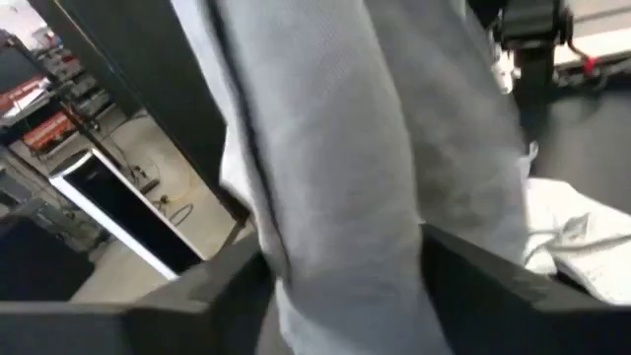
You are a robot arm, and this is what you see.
How far is point <141, 222> from where the picture was taken? [centimetres]
Answer:
120 cm.
camera to point <223, 81> distance pls
[centimetres]
Answer:
8 cm.
From where this photo was taken, how far away is the towel near <375, 148>? [centimetres]
Answer:
8 cm.
How far into the scene is point <11, 182>, counting from the camera? [centimetres]
Answer:
217 cm.
